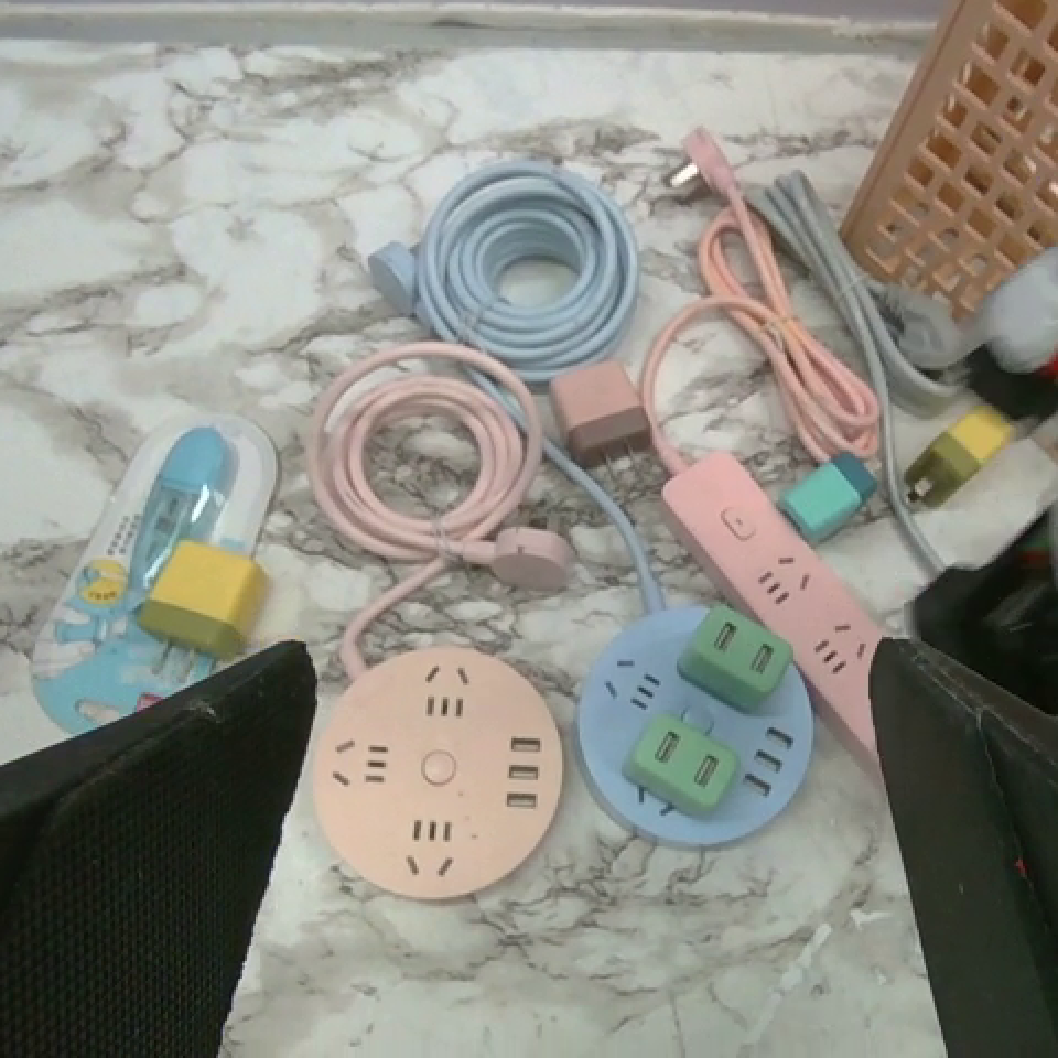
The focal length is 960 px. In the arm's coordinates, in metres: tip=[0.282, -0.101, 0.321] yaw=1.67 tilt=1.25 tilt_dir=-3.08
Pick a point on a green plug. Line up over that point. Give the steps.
Green plug: at (679, 765)
Spot straight below the gripper: (539, 824)
Gap right in the picture ≈ 0.054 m
Gap up in the picture ≈ 0.019 m
Picture right, in the arm's axes = (cos(yaw), sin(yaw)) = (cos(1.67), sin(1.67)) = (-0.099, 0.995)
Picture up, in the arm's axes = (-sin(yaw), cos(yaw)) = (-0.995, -0.099)
Move = gap right × picture right + gap up × picture up = 0.054 × (-0.099, 0.995) + 0.019 × (-0.995, -0.099) = (-0.024, 0.052) m
New position = tip + move = (0.282, -0.101) + (-0.024, 0.052) = (0.258, -0.049) m
Length of the move = √((-0.024)² + 0.052²) = 0.057 m
Lined up before moving (within 0.02 m)? 0.057 ≥ 0.02, so no
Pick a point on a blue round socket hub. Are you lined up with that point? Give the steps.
Blue round socket hub: at (633, 693)
Spot straight below the gripper: (539, 824)
Gap right in the picture ≈ 0.042 m
Gap up in the picture ≈ 0.058 m
Picture right, in the arm's axes = (cos(yaw), sin(yaw)) = (cos(1.67), sin(1.67)) = (-0.099, 0.995)
Picture up, in the arm's axes = (-sin(yaw), cos(yaw)) = (-0.995, -0.099)
Move = gap right × picture right + gap up × picture up = 0.042 × (-0.099, 0.995) + 0.058 × (-0.995, -0.099) = (-0.062, 0.036) m
New position = tip + move = (0.282, -0.101) + (-0.062, 0.036) = (0.220, -0.065) m
Length of the move = √((-0.062)² + 0.036²) = 0.072 m
Lined up (within 0.02 m)? 0.072 ≥ 0.02, so no
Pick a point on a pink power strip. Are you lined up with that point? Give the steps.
Pink power strip: at (763, 563)
Spot straight below the gripper: (539, 824)
Gap right in the picture ≈ 0.106 m
Gap up in the picture ≈ 0.123 m
Picture right, in the arm's axes = (cos(yaw), sin(yaw)) = (cos(1.67), sin(1.67)) = (-0.099, 0.995)
Picture up, in the arm's axes = (-sin(yaw), cos(yaw)) = (-0.995, -0.099)
Move = gap right × picture right + gap up × picture up = 0.106 × (-0.099, 0.995) + 0.123 × (-0.995, -0.099) = (-0.133, 0.093) m
New position = tip + move = (0.282, -0.101) + (-0.133, 0.093) = (0.149, -0.008) m
Length of the move = √((-0.133)² + 0.093²) = 0.162 m
Lined up (within 0.02 m)? 0.162 ≥ 0.02, so no
